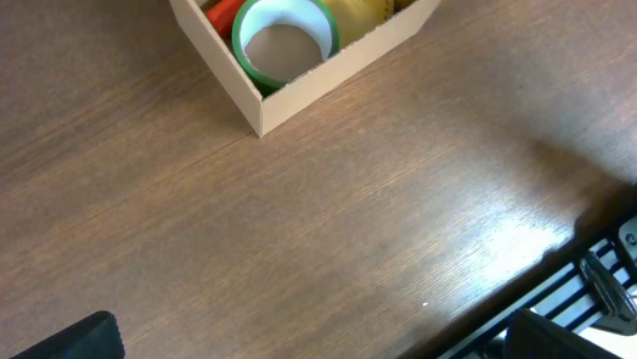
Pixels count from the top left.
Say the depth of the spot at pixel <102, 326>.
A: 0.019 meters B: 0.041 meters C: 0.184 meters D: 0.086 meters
D
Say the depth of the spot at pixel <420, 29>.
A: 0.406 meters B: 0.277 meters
A
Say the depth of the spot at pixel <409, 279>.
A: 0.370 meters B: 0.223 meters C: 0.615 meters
A
